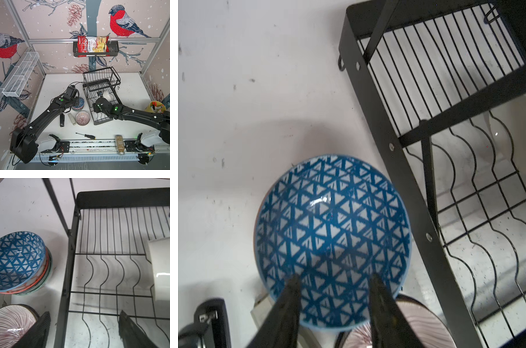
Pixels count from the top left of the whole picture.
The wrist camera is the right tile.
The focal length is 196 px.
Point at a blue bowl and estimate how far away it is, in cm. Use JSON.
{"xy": [331, 222], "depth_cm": 17.5}
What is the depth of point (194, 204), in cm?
22.9
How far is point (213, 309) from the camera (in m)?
0.21
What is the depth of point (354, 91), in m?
0.28
